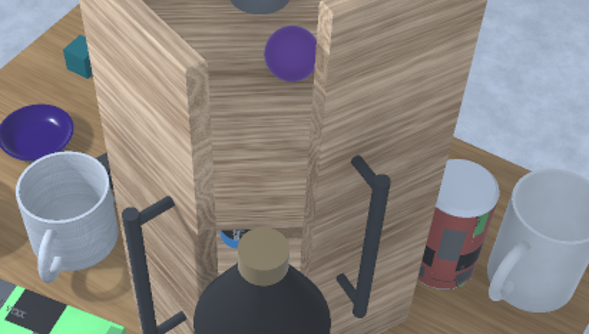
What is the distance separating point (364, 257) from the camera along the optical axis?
647 mm

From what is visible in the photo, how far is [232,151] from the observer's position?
79.1cm

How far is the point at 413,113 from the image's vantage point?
2.002 feet

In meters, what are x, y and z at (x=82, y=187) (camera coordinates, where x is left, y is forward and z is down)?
(0.213, 0.908, 0.020)

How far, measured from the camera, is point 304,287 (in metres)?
0.558

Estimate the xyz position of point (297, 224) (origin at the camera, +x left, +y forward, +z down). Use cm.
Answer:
(-0.2, 74.8, 4.7)

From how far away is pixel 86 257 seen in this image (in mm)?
866

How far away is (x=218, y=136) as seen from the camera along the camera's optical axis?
80.2cm

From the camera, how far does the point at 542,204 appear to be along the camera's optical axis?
2.857ft

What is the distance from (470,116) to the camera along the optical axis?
2.051 m

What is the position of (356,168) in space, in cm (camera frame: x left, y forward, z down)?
(-4.1, 60.7, 0.1)

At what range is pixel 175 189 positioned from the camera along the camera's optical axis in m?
0.567
